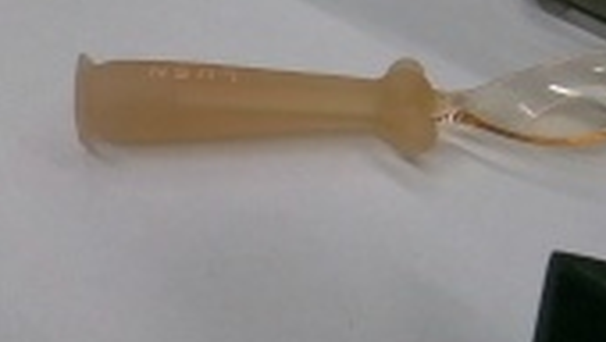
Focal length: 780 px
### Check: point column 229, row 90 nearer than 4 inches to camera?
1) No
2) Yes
1) No

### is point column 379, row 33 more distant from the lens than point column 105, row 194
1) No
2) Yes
2) Yes

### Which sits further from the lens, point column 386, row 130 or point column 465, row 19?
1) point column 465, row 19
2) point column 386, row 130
1) point column 465, row 19

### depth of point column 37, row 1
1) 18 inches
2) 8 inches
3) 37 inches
2) 8 inches

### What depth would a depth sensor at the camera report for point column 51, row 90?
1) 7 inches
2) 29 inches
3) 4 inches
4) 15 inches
1) 7 inches

